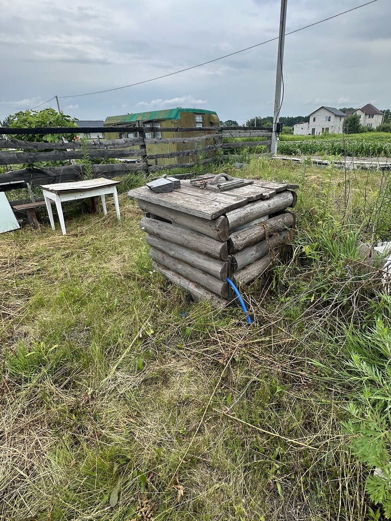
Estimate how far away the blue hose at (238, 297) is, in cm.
203.3
